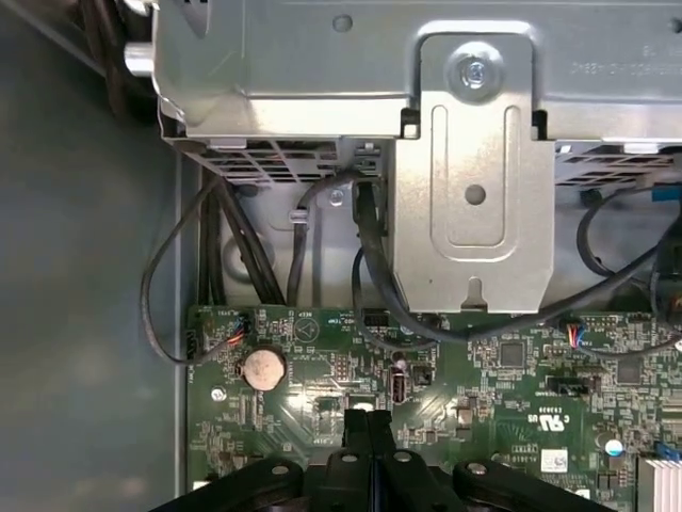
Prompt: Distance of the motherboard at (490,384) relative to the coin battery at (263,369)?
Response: Roughly 113 mm in a straight line.

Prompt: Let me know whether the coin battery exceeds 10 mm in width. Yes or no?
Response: Yes

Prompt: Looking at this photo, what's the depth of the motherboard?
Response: Looks like 210 mm.

